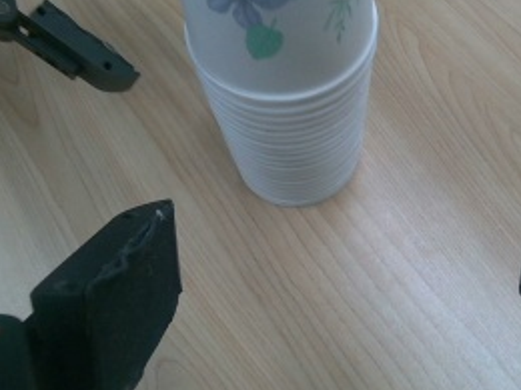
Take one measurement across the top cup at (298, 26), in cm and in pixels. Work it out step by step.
True size: about 6.1 cm
Edge pixels: (187, 26), (371, 26)
Size in the image = 371 - 187 = 184 px
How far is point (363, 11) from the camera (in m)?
0.142
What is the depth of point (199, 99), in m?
0.276
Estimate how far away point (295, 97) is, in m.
0.151
